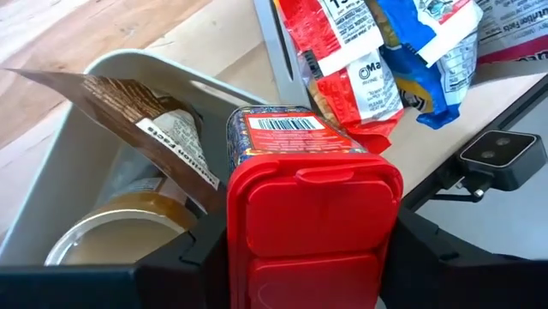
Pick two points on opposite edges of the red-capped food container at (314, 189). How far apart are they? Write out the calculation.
Actual size ≈ 4.3 cm
Opposite edges: (228, 207), (397, 207)
Size in pixels = 397 - 228 = 169 px
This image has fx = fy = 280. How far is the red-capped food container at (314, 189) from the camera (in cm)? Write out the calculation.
Depth = focal length * actual size / size in pixels = 280 * 4.3 / 169 = 7.1 cm
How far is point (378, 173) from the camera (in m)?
0.070
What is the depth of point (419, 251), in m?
0.067
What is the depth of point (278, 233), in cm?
6.8
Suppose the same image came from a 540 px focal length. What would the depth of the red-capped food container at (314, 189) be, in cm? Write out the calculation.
Depth = focal length * actual size / size in pixels = 540 * 4.3 / 169 = 13.7 cm
